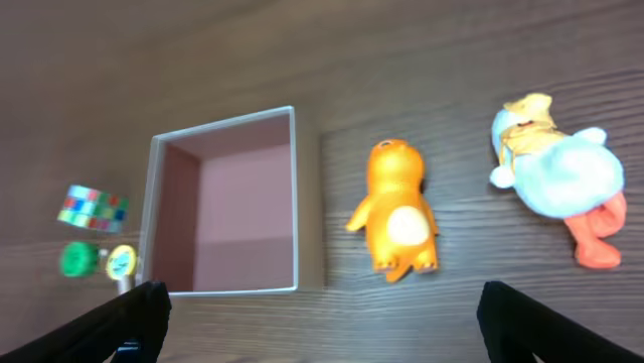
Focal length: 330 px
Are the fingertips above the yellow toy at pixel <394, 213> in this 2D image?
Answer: No
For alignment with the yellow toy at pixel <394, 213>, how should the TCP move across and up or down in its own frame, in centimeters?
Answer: 7.1 centimeters right and 8.7 centimeters down
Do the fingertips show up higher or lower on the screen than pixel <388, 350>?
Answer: Higher
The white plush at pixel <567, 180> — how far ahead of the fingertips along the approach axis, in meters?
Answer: Approx. 0.176 meters
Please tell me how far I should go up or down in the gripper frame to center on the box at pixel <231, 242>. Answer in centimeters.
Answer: 18.7 centimeters down
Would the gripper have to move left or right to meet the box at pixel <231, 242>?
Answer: Left
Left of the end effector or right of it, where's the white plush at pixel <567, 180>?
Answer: Right
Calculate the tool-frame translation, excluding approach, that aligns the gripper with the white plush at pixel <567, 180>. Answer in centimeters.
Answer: 20.7 centimeters right and 4.2 centimeters down
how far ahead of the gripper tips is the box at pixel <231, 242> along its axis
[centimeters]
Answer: Approx. 29.1 centimeters
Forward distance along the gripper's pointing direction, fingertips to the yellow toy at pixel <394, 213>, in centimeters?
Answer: Approx. 20.0 centimeters
